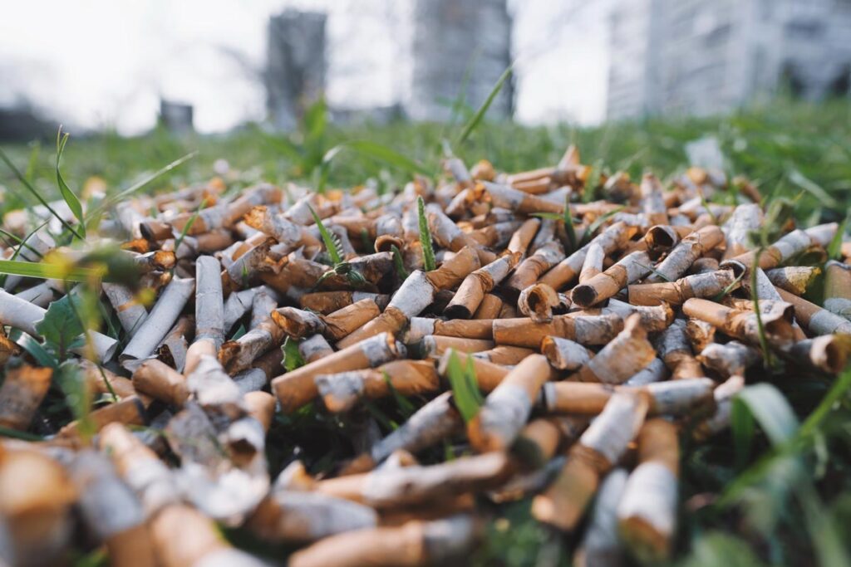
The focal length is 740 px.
Q1. Tell me the distance from the viewpoint to the grass blade seen at (65, 186).
A1. 192 mm

Q2. Measure the straight-line distance from the stained cigarette paper seen at (590, 461) to the cigarette butt seen at (420, 481).
A2. 32 mm

Q3. Can u tell how long the cigarette butt seen at (420, 481) is
A3. 33 mm

Q4. Measure the width of the cigarette butt seen at (420, 481) from the image.
A4. 6 mm

